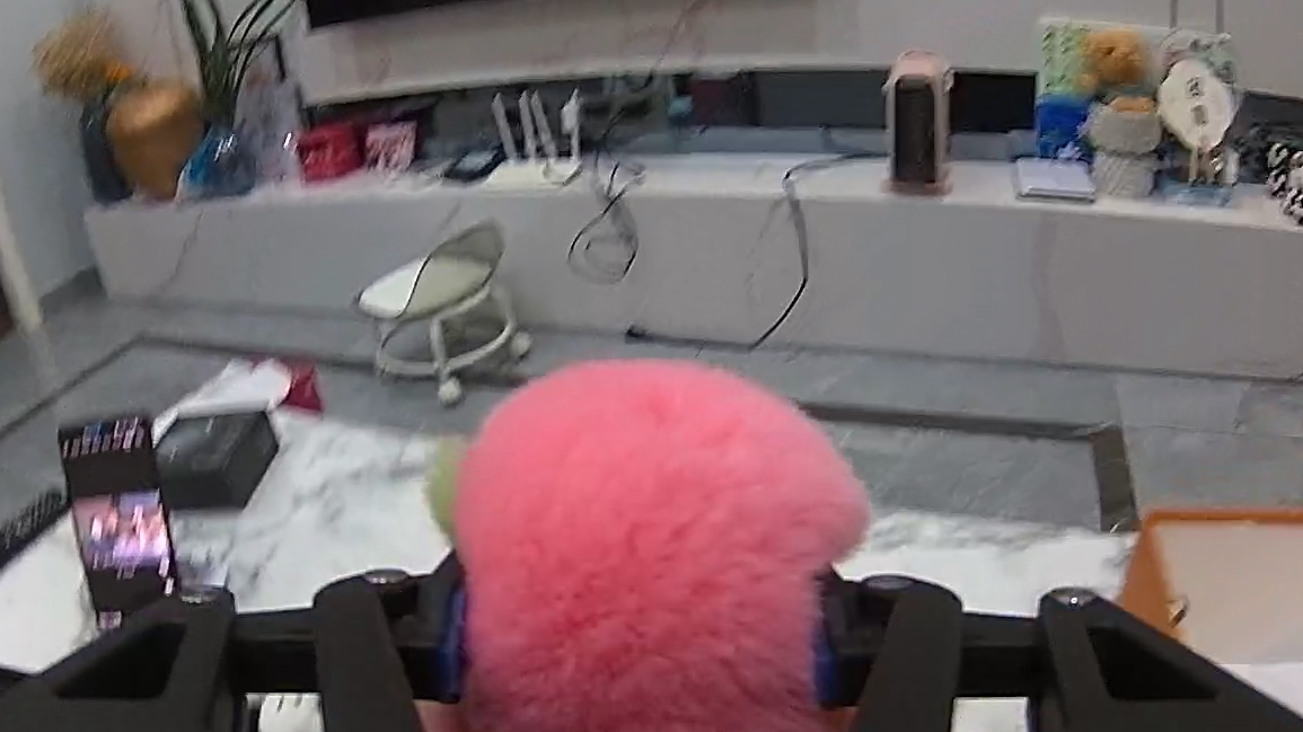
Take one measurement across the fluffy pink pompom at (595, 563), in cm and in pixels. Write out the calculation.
Actual size ≈ 4.6 cm
Endpoints: (461, 553), (814, 580)
Size in the image = sqrt((814 - 461)^2 + (580 - 553)^2) = 354 px
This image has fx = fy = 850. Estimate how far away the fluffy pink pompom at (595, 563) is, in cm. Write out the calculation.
Distance from the camera = focal length * actual size / size in the image = 850 * 4.6 / 354 = 11.0 cm
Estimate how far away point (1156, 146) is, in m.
1.297
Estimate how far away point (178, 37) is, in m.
2.135
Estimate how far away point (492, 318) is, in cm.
176.1
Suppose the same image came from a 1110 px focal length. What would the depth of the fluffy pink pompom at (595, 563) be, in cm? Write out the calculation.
Distance from the camera = focal length * actual size / size in the image = 1110 * 4.6 / 354 = 14.4 cm
